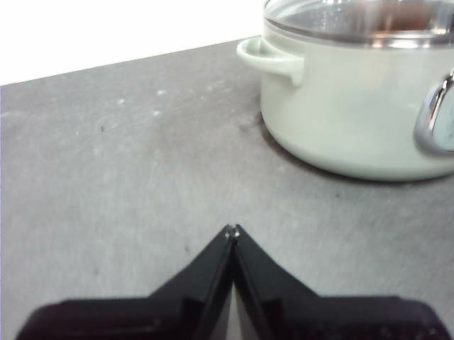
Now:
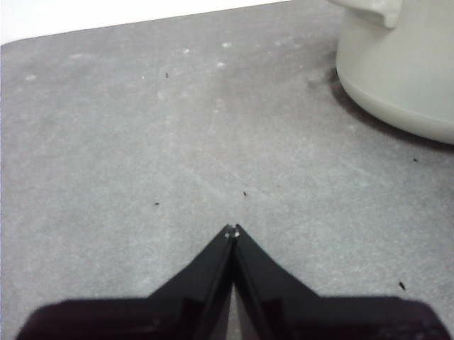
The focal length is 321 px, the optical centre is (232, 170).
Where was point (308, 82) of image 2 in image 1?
[240, 126]
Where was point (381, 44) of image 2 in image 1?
[294, 99]
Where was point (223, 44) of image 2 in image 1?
[157, 92]
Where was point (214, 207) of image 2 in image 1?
[157, 267]
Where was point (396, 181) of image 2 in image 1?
[322, 219]
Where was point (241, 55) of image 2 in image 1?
[176, 102]
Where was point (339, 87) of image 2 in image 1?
[267, 131]
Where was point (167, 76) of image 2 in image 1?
[102, 129]
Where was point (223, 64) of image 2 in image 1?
[159, 113]
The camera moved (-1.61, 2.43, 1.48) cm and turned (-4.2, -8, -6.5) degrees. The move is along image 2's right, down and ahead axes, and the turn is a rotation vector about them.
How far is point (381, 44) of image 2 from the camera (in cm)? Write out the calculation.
In image 1: (294, 99)
Lens distortion: small
Corrected for the turn = (294, 99) rotated by (4.2, 8, 6.5) degrees = (353, 81)
Disparity in y = 81 - 44 = 37 px
Pixels from centre = 81 - 170 = -89 px
Depth = (focal length * move down - pixels from centre * move ahead) / disparity = (321 * 2.43 - (-89) * 1.48) / 37 = (780.03 - (-131.72)) / 37 = 911.75 / 37 = 24.6 cm
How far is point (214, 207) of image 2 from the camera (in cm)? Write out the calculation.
In image 1: (157, 267)
Lens distortion: small
Corrected for the turn = (157, 267) rotated by (4.2, 8, 6.5) degrees = (195, 234)
Disparity in y = 234 - 207 = 27 px
Pixels from centre = 234 - 170 = 64 px
Depth = (focal length * move down - pixels from centre * move ahead) / disparity = (321 * 2.43 - 64 * 1.48) / 27 = (780.03 - 94.72) / 27 = 685.31 / 27 = 25.4 cm
